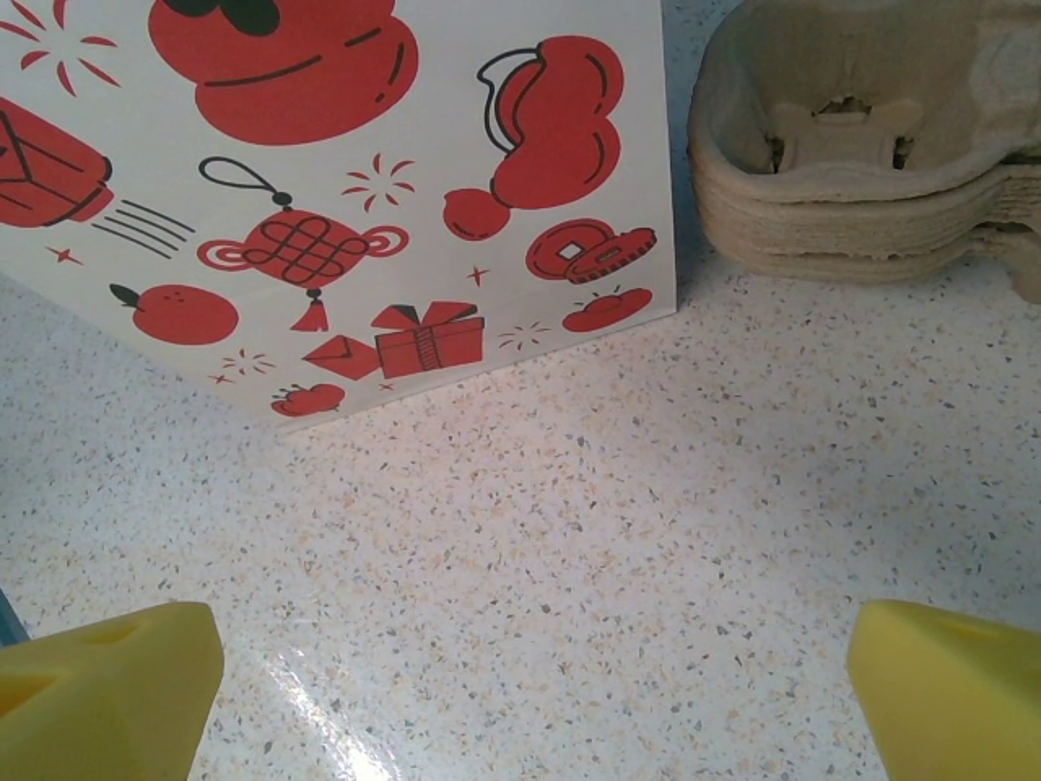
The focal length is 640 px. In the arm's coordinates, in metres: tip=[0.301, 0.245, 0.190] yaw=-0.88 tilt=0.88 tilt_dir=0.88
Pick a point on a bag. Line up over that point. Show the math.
Bag: at (326, 196)
Spot straight below the gripper: (632, 654)
Gap right in the picture ≈ -0.072 m
Gap up in the picture ≈ 0.127 m
Picture right, in the arm's axes = (cos(yaw), sin(yaw)) = (cos(-0.88), sin(-0.88)) = (0.637, -0.771)
Picture up, in the arm's axes = (-sin(yaw), cos(yaw)) = (0.771, 0.637)
Move = gap right × picture right + gap up × picture up = -0.072 × (0.637, -0.771) + 0.127 × (0.771, 0.637) = (0.052, 0.136) m
New position = tip + move = (0.301, 0.245) + (0.052, 0.136) = (0.353, 0.381) m
Distance to move = √(0.052² + 0.136²) = 0.146 m
Lined up before moving (within 0.02 m)? 0.146 ≥ 0.02, so no
